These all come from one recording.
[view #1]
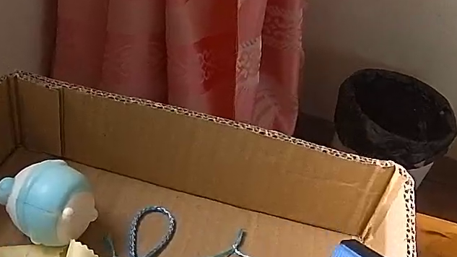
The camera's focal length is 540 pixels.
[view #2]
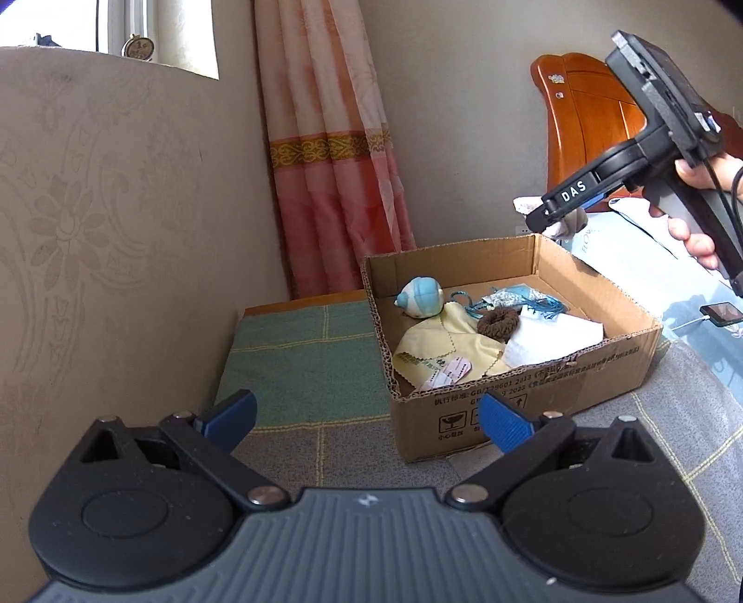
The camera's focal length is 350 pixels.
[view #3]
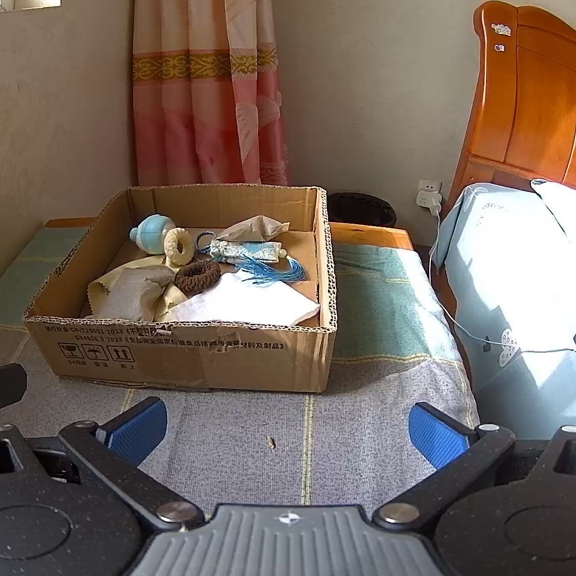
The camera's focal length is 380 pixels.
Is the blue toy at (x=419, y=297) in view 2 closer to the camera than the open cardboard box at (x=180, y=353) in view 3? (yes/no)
No.

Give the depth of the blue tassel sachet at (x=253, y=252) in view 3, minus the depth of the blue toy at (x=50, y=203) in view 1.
12.5 centimetres.

